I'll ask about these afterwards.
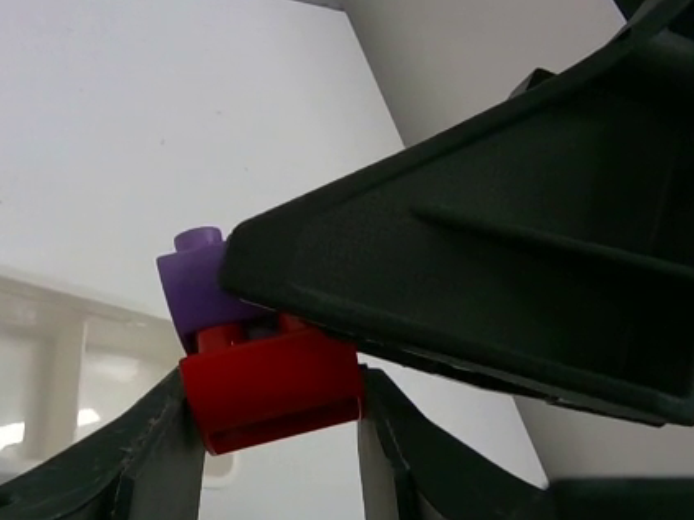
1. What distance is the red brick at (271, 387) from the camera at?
11.5 cm
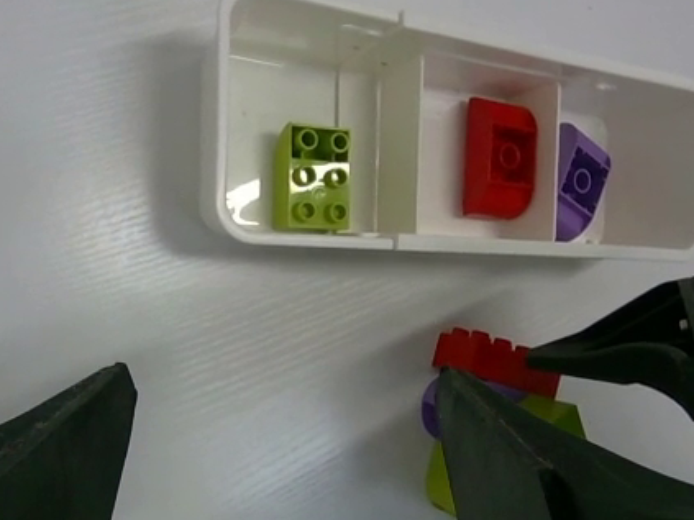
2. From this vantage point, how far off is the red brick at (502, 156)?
35.1 cm
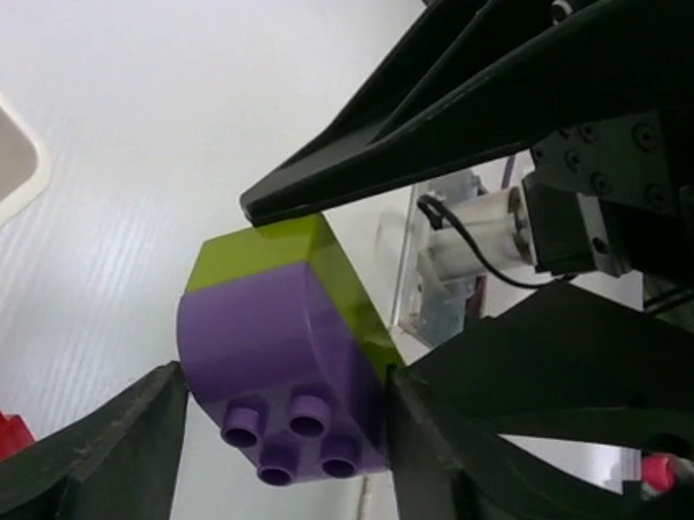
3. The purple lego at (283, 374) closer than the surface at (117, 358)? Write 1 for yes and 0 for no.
1
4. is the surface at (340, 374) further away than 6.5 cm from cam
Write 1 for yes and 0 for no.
1
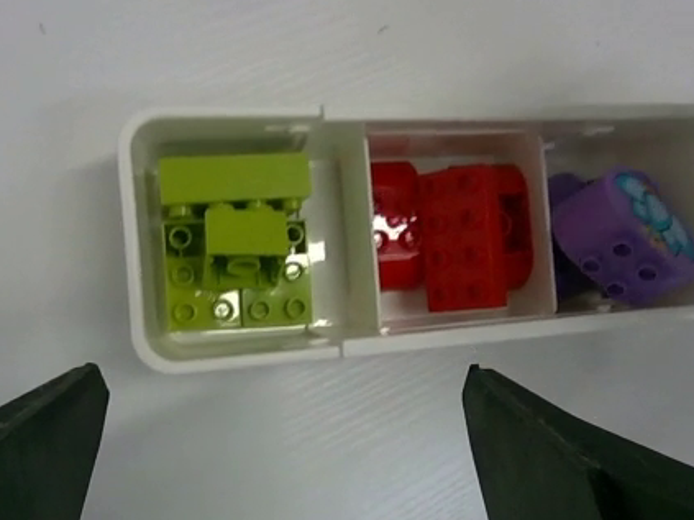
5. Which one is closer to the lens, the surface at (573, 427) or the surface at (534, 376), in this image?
the surface at (573, 427)
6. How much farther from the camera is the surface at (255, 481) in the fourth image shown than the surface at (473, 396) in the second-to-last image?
12.5 cm
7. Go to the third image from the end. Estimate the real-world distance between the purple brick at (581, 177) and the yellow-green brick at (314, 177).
16.7 cm
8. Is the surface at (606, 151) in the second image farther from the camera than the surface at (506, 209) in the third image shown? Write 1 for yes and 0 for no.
0
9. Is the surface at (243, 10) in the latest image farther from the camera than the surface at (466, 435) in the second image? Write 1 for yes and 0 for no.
1
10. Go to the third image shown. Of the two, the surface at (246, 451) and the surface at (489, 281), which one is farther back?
the surface at (489, 281)
